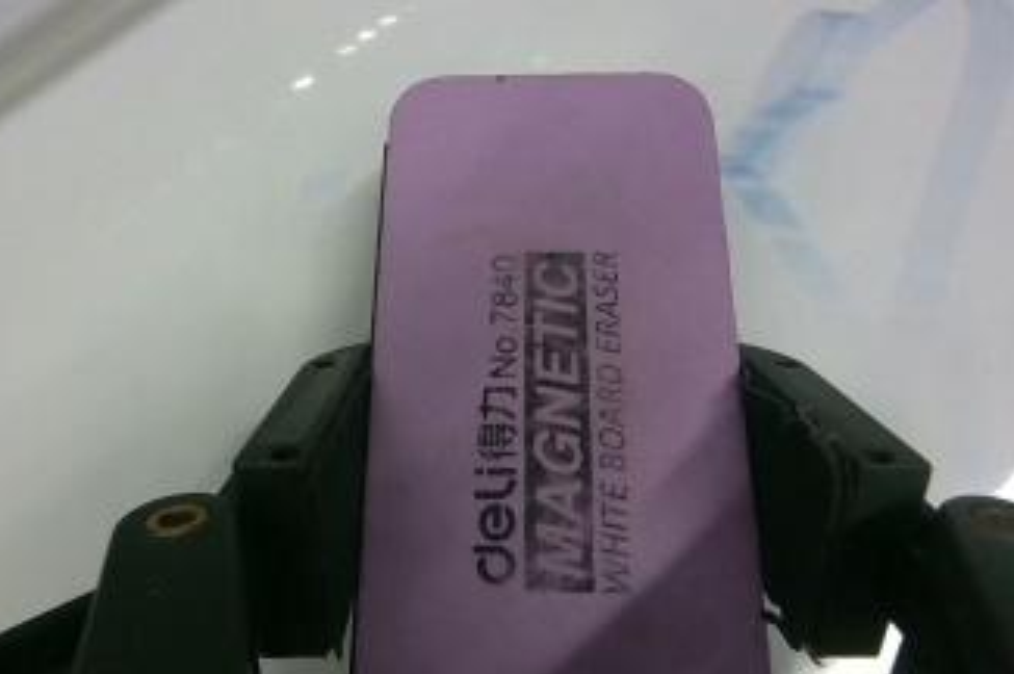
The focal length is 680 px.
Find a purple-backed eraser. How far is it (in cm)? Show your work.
Position in the image: (560, 628)
Opposite edges: (372, 411), (741, 411)
Span in pixels = 741 - 372 = 369 px
Real span ≈ 4.5 cm
Distance = focal length × real span / span in pixels = 680 × 4.5 / 369 = 8.3 cm
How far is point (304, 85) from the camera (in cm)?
14.6
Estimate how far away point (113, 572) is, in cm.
5.8
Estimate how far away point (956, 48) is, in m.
0.140
